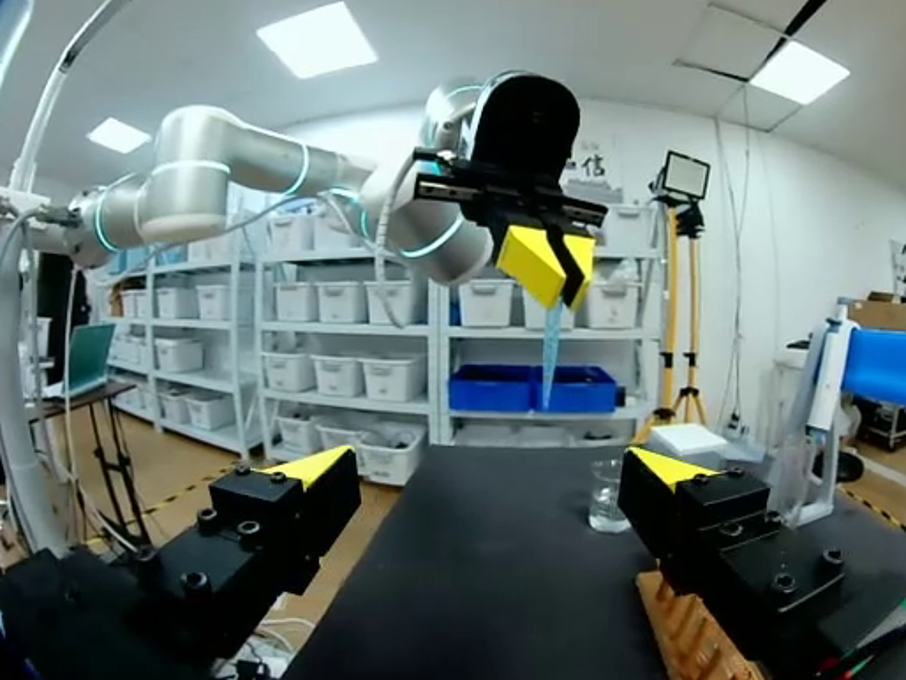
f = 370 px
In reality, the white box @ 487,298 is 0.24 m wide.
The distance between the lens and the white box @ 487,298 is 1.83 m.
